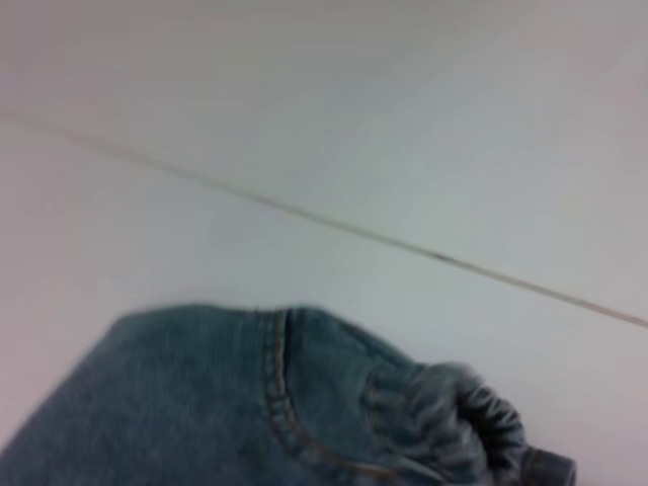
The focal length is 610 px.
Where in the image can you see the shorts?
(234, 405)

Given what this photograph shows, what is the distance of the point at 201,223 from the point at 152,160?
9.8 centimetres

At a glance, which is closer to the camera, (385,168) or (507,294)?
(507,294)

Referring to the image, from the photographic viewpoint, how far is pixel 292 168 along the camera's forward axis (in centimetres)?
48.3

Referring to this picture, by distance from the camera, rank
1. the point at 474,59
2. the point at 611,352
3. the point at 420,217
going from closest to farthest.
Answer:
the point at 611,352, the point at 420,217, the point at 474,59

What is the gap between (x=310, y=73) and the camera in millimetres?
593

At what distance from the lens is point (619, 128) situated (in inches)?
19.10

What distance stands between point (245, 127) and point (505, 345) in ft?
0.985

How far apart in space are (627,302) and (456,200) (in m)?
0.131

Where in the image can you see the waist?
(462, 420)

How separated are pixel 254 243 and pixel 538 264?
7.33 inches

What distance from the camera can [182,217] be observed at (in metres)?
0.450

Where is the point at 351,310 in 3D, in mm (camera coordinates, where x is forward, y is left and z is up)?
(371, -13, -40)

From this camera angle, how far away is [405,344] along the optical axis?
0.349 m

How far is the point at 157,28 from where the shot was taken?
0.694 m

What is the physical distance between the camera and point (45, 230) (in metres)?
0.453

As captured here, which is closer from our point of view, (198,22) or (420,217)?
(420,217)

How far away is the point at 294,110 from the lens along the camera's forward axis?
1.789ft

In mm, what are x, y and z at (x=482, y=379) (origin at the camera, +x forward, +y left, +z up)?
(328, -81, -72)
